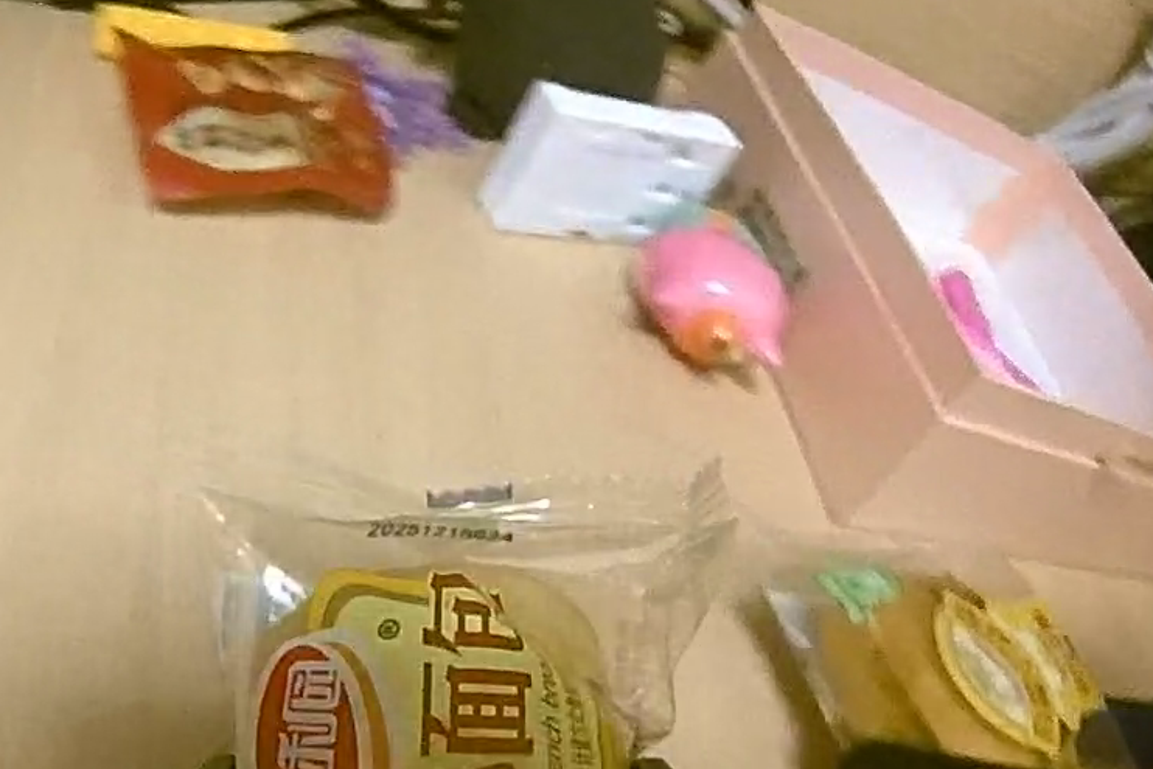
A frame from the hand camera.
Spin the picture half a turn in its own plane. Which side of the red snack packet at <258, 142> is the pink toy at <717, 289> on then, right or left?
left
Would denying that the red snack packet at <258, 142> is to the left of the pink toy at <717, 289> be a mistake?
yes
